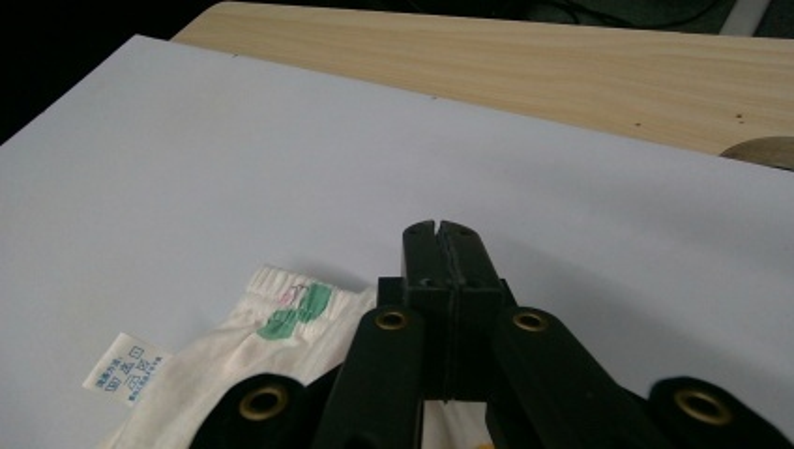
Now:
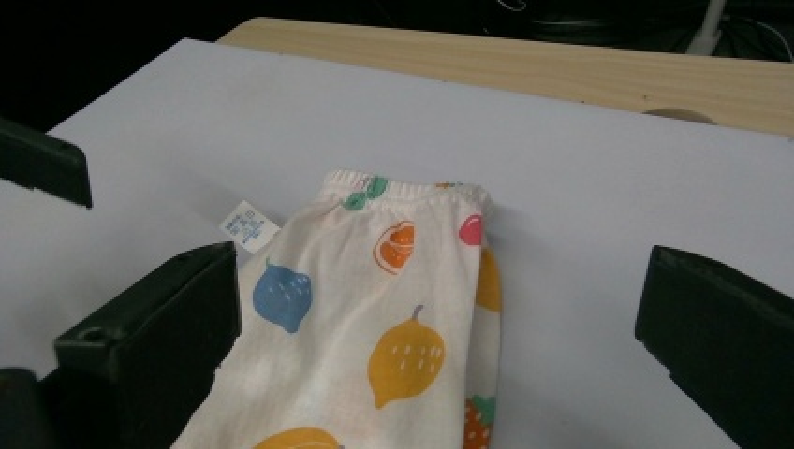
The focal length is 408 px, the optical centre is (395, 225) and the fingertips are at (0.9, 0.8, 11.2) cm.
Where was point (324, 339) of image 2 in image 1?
out of view
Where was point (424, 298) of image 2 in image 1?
out of view
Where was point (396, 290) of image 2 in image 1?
out of view
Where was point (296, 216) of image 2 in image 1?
[180, 357]
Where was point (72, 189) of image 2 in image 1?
out of view
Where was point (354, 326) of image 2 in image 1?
out of view
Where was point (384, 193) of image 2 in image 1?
[326, 312]
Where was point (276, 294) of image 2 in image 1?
out of view
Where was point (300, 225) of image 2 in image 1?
[184, 373]
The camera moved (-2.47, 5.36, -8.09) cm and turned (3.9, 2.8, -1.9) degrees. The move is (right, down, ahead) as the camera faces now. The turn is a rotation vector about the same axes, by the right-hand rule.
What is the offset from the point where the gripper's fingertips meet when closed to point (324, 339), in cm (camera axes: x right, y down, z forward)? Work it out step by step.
Match in image 1: out of view, so can't triangulate
Depth ≈ 18.0 cm
Right of the camera = (x − centre x) × depth / focal length = (324 − 395) × 18.0 / 408 = -3.1 cm
Down from the camera = (y − centre y) × depth / focal length = (339 − 225) × 18.0 / 408 = 5.0 cm
Offset = (right, down, depth) − fingertips = (-3.1, 5.0, 18.0) − (0.9, 0.8, 11.2) = (-4.0, 4.2, 6.8) cm
If I closed now, would that point be between the fingertips? no
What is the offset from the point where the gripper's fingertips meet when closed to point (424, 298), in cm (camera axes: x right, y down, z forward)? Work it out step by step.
Match in image 1: out of view, so can't triangulate
Depth ≈ 16.2 cm
Right of the camera = (x − centre x) × depth / focal length = (424 − 395) × 16.2 / 408 = 1.2 cm
Down from the camera = (y − centre y) × depth / focal length = (298 − 225) × 16.2 / 408 = 2.9 cm
Offset = (right, down, depth) − fingertips = (1.2, 2.9, 16.2) − (0.9, 0.8, 11.2) = (0.3, 2.1, 5.0) cm
If I closed now, would that point be between the fingertips? no
